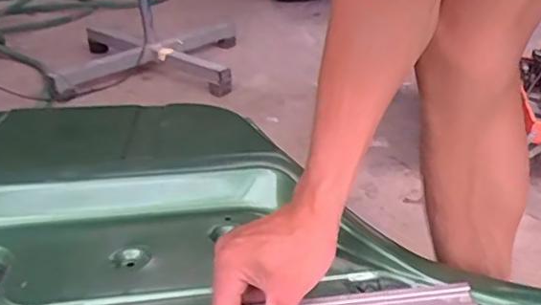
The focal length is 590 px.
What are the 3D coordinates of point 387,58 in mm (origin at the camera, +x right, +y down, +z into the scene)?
(99, -79, 491)

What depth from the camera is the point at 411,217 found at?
1173mm

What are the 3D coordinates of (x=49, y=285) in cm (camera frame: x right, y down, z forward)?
(-20.0, 12.3, 59.3)

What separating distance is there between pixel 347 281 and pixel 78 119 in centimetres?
47.4

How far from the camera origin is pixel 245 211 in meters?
0.65

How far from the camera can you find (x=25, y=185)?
70.0 centimetres

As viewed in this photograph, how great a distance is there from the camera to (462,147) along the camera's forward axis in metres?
0.56

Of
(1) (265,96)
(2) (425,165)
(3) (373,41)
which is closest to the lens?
(3) (373,41)

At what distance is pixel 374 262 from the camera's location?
1.893 ft

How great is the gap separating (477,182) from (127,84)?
1.63 m

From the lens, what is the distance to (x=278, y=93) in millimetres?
1815

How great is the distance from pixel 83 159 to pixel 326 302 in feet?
1.19

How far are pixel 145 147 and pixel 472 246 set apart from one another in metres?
0.40

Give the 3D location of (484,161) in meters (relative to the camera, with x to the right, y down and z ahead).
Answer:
(0.212, 0.008, 0.564)

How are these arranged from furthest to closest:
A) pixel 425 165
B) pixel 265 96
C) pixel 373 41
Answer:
pixel 265 96 → pixel 425 165 → pixel 373 41

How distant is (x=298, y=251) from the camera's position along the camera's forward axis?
1.586 feet

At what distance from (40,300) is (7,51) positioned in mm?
2309

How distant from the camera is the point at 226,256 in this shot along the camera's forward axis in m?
0.50

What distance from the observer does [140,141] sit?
762 mm

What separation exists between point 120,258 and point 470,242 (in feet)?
1.17

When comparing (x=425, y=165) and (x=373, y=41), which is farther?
(x=425, y=165)

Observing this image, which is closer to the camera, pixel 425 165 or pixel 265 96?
pixel 425 165
